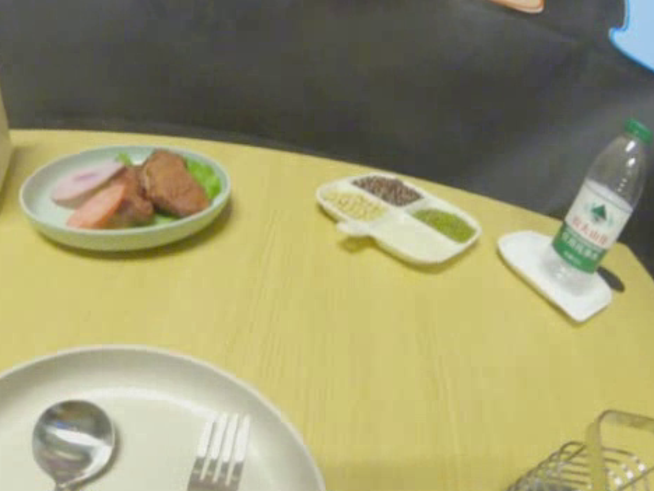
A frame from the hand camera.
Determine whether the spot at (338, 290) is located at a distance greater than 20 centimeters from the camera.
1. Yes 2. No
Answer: 1
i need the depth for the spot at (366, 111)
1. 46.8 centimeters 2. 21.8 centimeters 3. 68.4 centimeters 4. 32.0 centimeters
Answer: 3
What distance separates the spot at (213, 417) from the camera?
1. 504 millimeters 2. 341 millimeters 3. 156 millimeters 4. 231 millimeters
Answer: 4
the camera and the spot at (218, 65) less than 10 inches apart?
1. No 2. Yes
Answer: 1
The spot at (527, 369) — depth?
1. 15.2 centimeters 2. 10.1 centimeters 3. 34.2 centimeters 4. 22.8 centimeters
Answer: 3
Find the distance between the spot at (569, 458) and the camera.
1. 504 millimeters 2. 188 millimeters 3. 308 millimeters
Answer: 2
